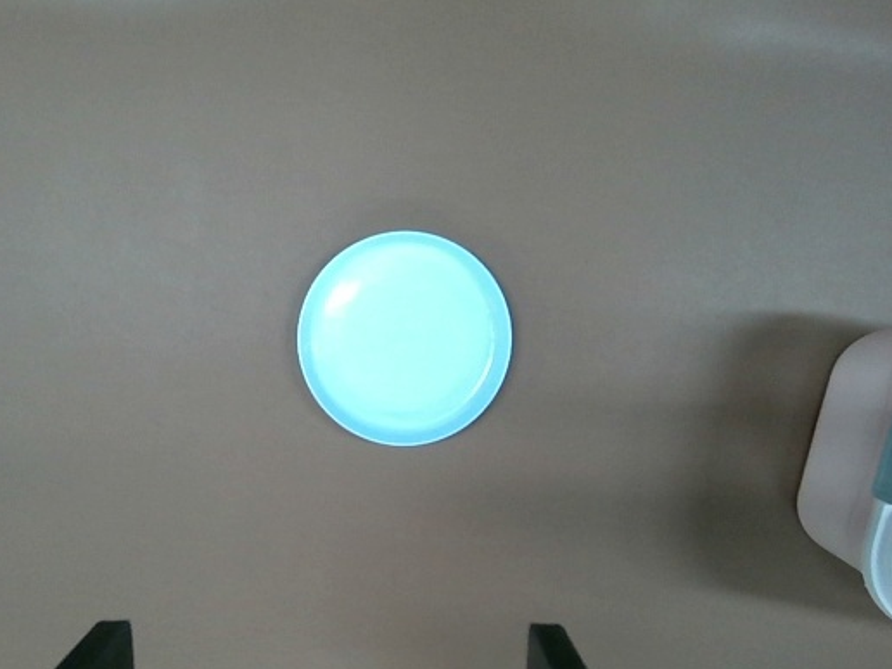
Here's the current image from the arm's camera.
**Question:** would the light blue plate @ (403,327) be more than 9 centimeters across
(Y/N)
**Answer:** Y

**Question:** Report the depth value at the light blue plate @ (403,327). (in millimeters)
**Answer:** Approximately 594 millimeters.

